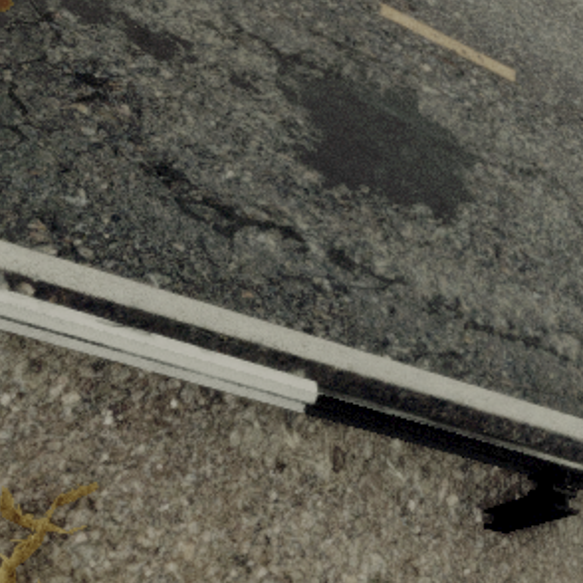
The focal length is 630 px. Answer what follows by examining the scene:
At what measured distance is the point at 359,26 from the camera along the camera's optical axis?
589cm

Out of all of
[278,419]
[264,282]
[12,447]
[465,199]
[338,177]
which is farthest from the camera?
[465,199]

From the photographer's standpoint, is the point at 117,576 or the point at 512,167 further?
the point at 512,167

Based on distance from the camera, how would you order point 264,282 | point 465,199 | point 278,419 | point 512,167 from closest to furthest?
point 278,419 → point 264,282 → point 465,199 → point 512,167

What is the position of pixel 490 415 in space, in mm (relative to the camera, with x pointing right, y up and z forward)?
(1490, -923, 4495)

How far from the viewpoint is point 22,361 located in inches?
151

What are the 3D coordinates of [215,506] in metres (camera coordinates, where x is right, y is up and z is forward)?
(-0.42, -1.27, 3.77)

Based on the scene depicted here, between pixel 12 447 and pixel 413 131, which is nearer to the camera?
pixel 12 447

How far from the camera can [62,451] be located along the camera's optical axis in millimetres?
3691

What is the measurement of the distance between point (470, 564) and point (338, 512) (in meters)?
1.00

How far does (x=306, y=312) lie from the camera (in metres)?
4.39

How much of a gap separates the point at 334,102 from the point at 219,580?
12.2ft

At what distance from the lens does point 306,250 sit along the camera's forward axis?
15.1 ft

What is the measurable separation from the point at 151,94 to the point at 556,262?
11.6 ft

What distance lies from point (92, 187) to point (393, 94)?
2.74m

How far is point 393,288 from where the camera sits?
469 cm

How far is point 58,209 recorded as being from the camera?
419 centimetres

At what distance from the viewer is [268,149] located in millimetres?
4894

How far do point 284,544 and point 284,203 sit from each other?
235 cm

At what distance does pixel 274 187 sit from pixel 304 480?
2.11m

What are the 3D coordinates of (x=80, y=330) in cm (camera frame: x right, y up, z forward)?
(-98, -20, 323)

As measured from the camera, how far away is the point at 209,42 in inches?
204

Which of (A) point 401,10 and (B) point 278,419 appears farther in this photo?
(A) point 401,10
